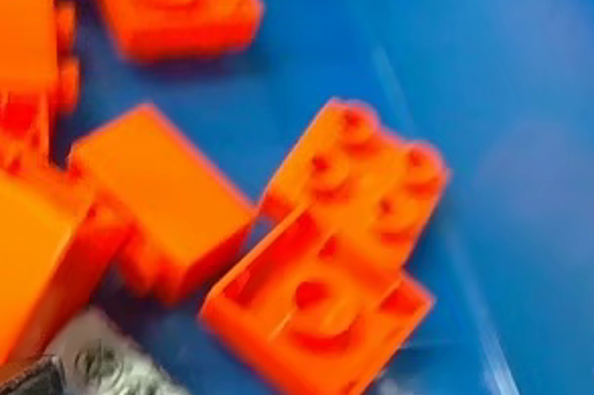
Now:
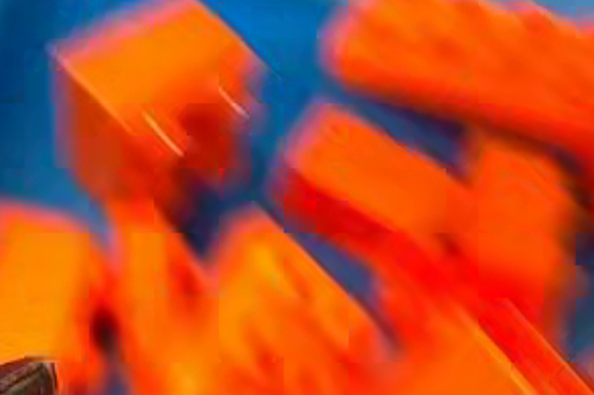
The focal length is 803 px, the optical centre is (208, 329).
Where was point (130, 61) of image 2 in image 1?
out of view
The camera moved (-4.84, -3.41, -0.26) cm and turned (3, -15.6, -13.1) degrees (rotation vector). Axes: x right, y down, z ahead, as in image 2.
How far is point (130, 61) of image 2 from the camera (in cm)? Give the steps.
In image 1: out of view, so can't triangulate
Estimated depth ≈ 14.8 cm
